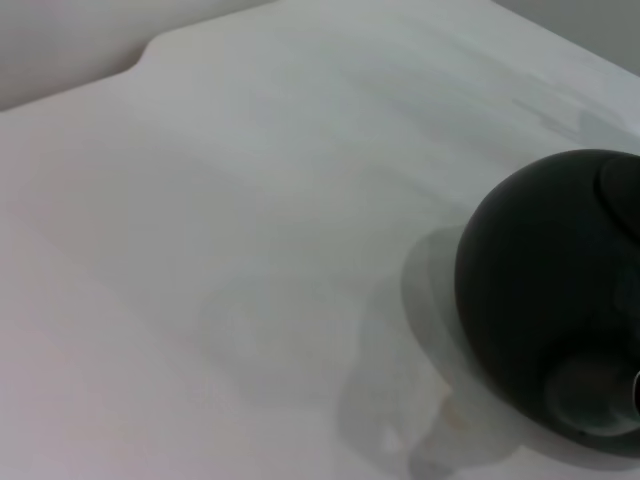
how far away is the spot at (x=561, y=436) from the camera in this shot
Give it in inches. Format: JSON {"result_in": 9.4}
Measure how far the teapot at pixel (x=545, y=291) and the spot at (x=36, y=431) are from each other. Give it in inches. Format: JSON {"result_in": 6.9}
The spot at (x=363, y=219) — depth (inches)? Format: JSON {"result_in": 12.5}
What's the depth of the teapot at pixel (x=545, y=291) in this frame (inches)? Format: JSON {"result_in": 8.2}
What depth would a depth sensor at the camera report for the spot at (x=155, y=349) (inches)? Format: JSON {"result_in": 9.1}
